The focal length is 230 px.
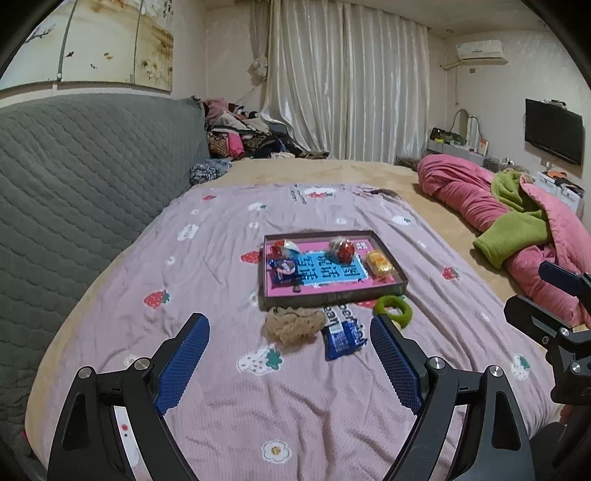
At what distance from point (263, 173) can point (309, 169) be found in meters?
0.30

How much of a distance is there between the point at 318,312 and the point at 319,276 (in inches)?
6.72

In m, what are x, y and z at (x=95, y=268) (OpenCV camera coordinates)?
(-0.564, 0.043, 0.477)

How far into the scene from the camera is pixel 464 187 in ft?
2.53

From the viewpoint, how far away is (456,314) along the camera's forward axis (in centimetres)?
37.6

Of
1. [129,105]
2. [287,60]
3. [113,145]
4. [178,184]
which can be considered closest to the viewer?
[113,145]

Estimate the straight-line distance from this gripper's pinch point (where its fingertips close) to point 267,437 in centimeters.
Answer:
21.9

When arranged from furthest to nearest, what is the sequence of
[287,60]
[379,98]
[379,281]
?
[379,98] > [287,60] > [379,281]

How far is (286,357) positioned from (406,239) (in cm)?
50.6

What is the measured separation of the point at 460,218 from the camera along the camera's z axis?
801mm

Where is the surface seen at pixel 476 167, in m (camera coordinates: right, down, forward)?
(0.923, -0.430, 0.800)

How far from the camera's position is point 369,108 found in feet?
7.65

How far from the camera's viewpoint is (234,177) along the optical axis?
1.27 m

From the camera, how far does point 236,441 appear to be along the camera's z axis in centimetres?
21.1

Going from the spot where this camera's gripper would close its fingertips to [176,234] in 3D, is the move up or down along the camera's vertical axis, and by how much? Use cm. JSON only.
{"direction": "up", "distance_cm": 9.6}

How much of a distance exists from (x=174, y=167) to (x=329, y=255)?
3.196 ft

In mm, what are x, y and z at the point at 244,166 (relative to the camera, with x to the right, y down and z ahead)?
(-332, -610, 1502)

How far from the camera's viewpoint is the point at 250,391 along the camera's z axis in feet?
0.91

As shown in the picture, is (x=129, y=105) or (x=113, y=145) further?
(x=129, y=105)

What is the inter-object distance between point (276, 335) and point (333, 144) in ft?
8.95

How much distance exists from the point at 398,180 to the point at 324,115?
1690 millimetres

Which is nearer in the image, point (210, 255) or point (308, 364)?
point (308, 364)

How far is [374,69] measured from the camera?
203.5 centimetres

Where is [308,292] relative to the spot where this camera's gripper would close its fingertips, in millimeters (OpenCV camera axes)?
(36, 45, 340)

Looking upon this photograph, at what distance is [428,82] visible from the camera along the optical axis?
2.08 meters

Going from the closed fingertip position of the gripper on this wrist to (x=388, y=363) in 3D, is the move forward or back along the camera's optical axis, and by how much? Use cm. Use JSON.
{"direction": "back", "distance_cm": 4.1}
